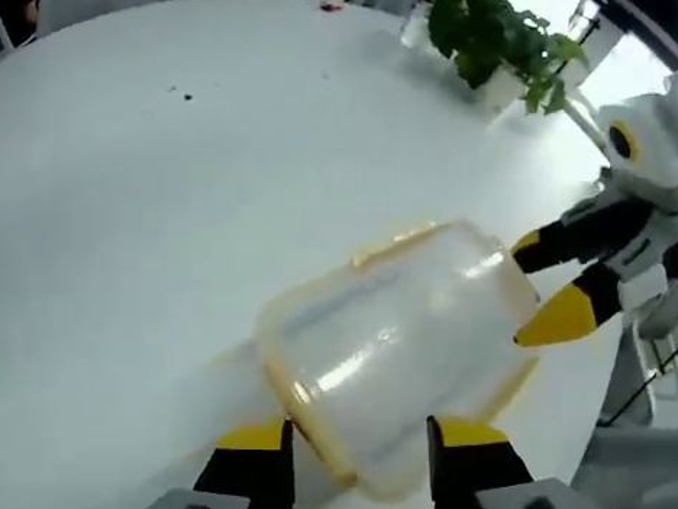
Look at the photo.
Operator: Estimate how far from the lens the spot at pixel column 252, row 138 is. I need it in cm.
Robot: It's 28.3 cm away.
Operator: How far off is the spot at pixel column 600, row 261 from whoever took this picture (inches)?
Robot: 5.1 in from the camera.
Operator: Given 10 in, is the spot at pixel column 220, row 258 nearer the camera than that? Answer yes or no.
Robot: Yes
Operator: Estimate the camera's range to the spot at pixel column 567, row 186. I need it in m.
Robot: The depth is 0.544 m.
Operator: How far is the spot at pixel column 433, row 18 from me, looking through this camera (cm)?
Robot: The spot at pixel column 433, row 18 sits about 44.1 cm away.
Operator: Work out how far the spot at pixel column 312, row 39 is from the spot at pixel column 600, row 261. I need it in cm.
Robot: Best guess: 58.3 cm.
